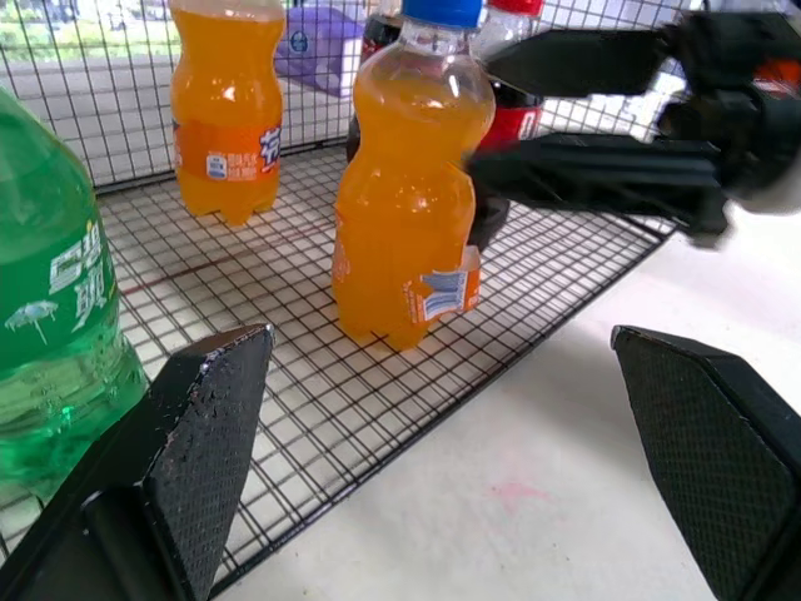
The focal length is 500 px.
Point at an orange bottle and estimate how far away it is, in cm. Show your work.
Location: (227, 93)
Endpoints: (173, 112), (282, 112)
Apparent size = 282 − 173 = 109 px
Real size ≈ 5.9 cm
Distance = focal length × real size ÷ apparent size = 500 × 5.9 ÷ 109 = 27.1 cm
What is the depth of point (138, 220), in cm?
30.5
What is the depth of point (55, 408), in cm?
15.0
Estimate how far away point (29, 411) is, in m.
0.144
